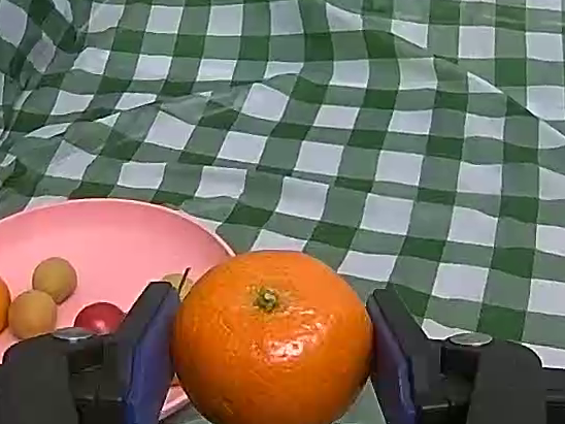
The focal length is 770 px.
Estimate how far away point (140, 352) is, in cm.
10.7
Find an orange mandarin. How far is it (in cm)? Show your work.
Position in the image: (273, 345)
Edges: (192, 400), (352, 289)
Size in pixels = √((352 - 192)² + (400 - 289)²) = 195 px
Physical size ≈ 3.2 cm
Depth = focal length × physical size / size in pixels = 770 × 3.2 / 195 = 12.6 cm
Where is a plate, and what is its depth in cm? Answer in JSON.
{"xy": [119, 231], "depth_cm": 49.2}
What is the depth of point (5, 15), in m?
0.631
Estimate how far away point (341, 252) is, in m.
0.494
